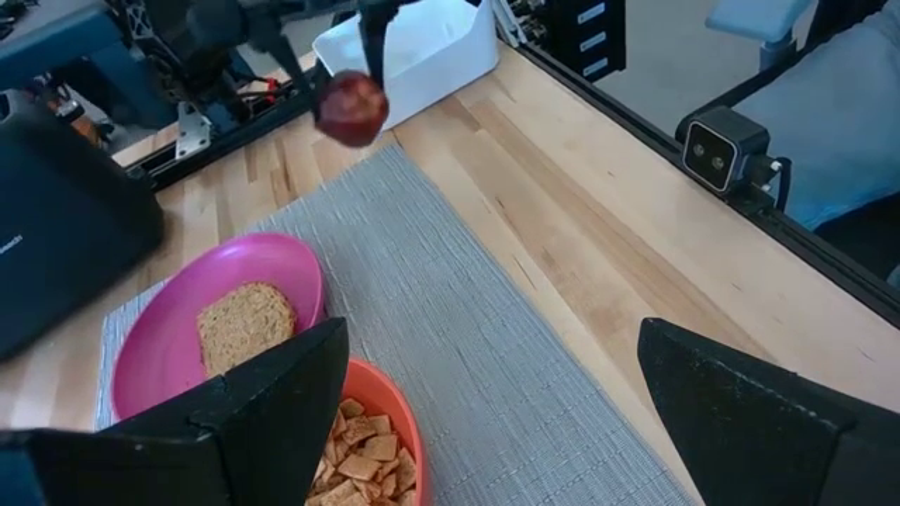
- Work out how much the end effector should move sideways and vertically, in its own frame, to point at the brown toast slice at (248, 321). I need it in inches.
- The sideways and vertical offset from the gripper's axis to the brown toast slice at (248, 321) is 7.2 in to the left and 4.8 in down.
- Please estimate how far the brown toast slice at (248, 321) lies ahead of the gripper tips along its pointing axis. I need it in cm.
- I'd say 23.8 cm.
